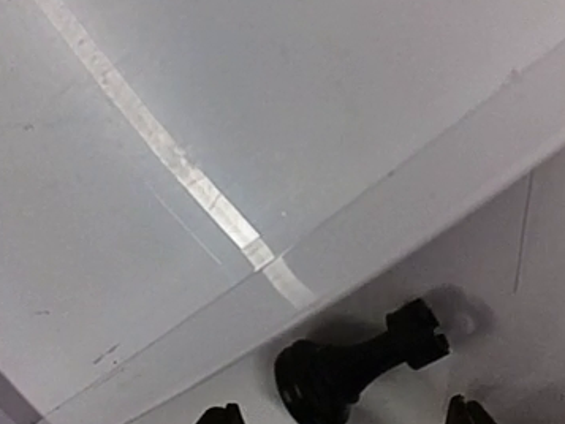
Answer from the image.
Operator: Depth estimate for the spot at (x=105, y=62), please.
a) 91 millimeters
b) 51 millimeters
c) 163 millimeters
d) 28 millimeters
Robot: a
Operator: Depth estimate for the thin divider @ (x=505, y=147), please.
a) 77 millimeters
b) 163 millimeters
Robot: a
Operator: Depth estimate for the spot at (x=102, y=143), please.
a) 97 millimeters
b) 50 millimeters
Robot: a
Operator: Depth estimate for the spot at (x=363, y=165), please.
a) 254 millimeters
b) 147 millimeters
c) 85 millimeters
d) 437 millimeters
Robot: c
Operator: Depth estimate for the spot at (x=53, y=377), please.
a) 87 millimeters
b) 59 millimeters
c) 129 millimeters
d) 190 millimeters
Robot: c
Operator: Depth estimate for the spot at (x=486, y=196), please.
a) 22 millimeters
b) 81 millimeters
c) 42 millimeters
d) 158 millimeters
Robot: b
Operator: What depth would a depth sensor at the camera report for the spot at (x=97, y=3)?
a) 87 millimeters
b) 44 millimeters
Robot: a
Operator: Estimate, in the real 3D scene, the distance from the spot at (x=363, y=165) to the thin divider @ (x=505, y=147).
a) 3 millimeters
b) 23 millimeters
c) 12 millimeters
d) 6 millimeters
Robot: b
